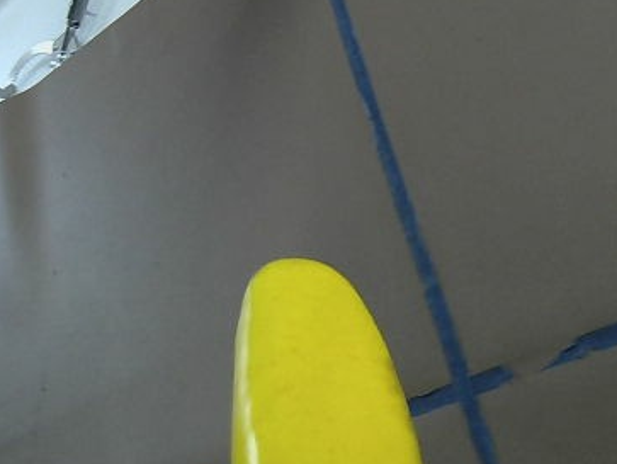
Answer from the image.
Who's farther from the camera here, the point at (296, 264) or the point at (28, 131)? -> The point at (28, 131)
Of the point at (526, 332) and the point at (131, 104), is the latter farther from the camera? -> Yes
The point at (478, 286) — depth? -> Roughly 41.3 cm
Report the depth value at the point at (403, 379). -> Roughly 42.1 cm
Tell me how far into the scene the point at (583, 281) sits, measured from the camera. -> Roughly 38.3 cm
